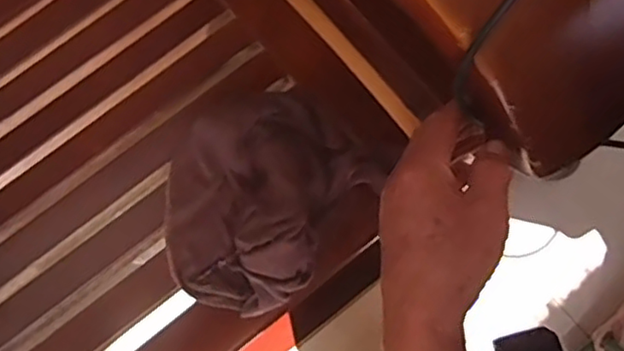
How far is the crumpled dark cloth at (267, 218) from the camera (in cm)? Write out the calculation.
Edge pixels: (317, 102), (197, 301)
Physical size ≈ 19.8 cm
Size in pixels = √((317 − 197)² + (301 − 102)²) = 232 px
Focal length ≈ 650 px
Distance from the camera = focal length × physical size ÷ size in pixels = 650 × 19.8 ÷ 232 = 55.5 cm
